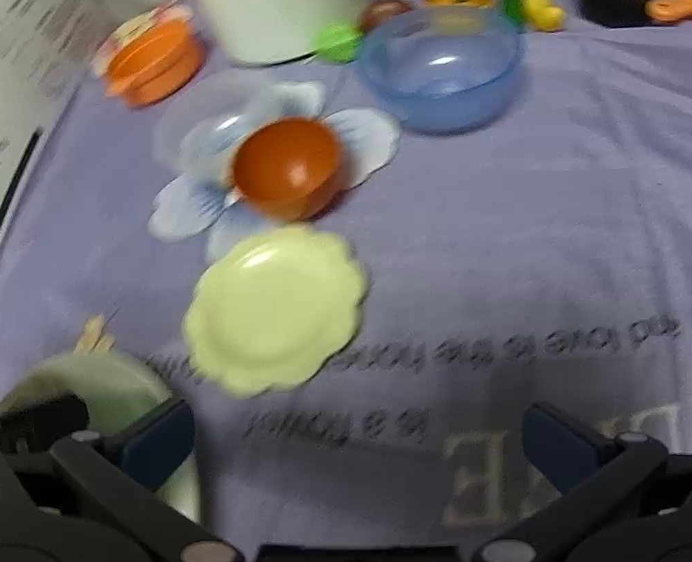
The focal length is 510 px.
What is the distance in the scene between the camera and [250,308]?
10.28 inches

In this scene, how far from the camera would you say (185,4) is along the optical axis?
1.623ft

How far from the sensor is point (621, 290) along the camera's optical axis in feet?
0.702

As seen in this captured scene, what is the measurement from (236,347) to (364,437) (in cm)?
8.0

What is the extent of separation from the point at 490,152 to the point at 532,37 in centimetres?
12.6

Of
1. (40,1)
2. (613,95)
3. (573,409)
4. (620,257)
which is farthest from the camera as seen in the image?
(40,1)

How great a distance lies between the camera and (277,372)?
0.774ft

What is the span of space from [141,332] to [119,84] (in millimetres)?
246

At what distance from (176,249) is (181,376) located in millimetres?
91

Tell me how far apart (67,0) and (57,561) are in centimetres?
63.6

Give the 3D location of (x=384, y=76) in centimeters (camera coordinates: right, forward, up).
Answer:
(2.5, 31.6, 13.4)

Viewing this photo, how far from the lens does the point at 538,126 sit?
0.927 feet

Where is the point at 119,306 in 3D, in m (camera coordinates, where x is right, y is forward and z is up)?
(-0.141, 0.296, -0.016)

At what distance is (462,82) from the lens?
0.321 m

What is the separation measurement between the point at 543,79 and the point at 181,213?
258 millimetres

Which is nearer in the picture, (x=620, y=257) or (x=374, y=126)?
(x=620, y=257)

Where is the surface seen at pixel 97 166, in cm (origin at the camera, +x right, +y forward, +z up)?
(-21.1, 38.8, 9.7)

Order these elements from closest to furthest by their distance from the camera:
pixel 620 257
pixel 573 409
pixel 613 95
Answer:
pixel 573 409, pixel 620 257, pixel 613 95

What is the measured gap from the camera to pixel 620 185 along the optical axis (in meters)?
0.245

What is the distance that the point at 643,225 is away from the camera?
0.748ft

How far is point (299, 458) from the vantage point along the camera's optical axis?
8.43 inches

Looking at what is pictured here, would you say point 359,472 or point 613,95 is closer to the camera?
point 359,472

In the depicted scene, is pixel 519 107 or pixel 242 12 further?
pixel 242 12
